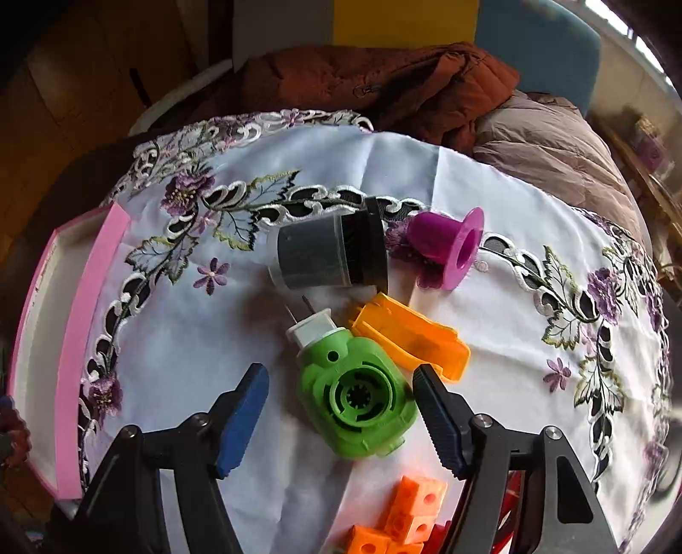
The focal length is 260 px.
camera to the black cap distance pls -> approx. 13 centimetres
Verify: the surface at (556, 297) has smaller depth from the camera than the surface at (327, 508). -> nope
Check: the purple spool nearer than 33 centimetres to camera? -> yep
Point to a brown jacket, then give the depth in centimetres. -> (384, 81), 35 centimetres
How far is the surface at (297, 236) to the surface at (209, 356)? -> approx. 9 centimetres
